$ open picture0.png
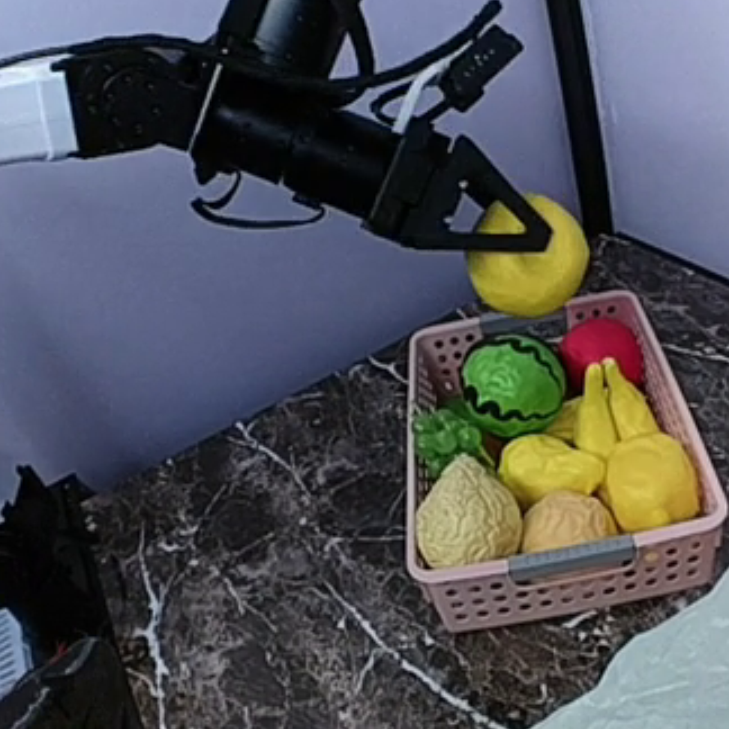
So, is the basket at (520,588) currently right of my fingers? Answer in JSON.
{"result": true}

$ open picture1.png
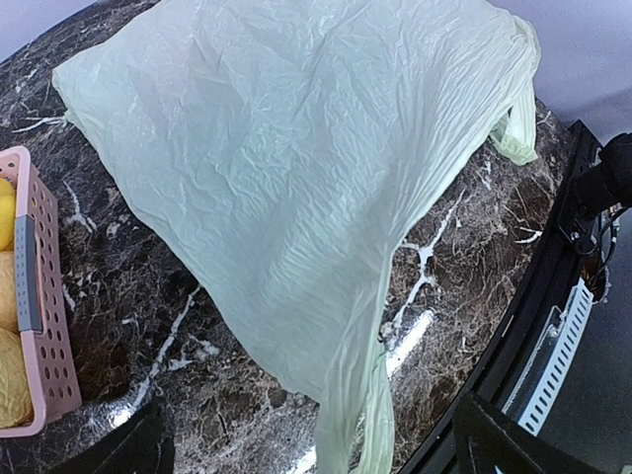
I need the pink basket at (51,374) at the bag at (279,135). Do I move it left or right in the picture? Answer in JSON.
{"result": "right"}

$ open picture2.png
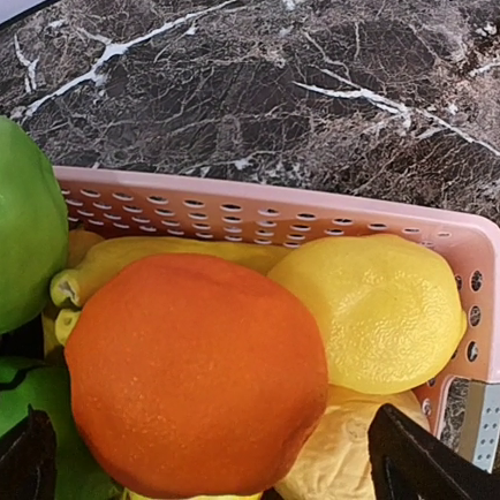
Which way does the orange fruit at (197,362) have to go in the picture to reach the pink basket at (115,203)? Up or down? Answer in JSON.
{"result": "up"}

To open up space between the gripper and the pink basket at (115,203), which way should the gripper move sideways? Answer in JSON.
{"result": "right"}

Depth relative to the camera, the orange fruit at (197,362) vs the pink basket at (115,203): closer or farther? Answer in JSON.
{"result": "closer"}

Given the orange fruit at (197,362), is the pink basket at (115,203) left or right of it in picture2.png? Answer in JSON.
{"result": "left"}

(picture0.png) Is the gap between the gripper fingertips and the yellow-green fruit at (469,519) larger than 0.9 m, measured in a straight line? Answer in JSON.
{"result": false}

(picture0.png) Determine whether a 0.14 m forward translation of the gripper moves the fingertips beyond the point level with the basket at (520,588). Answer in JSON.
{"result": false}

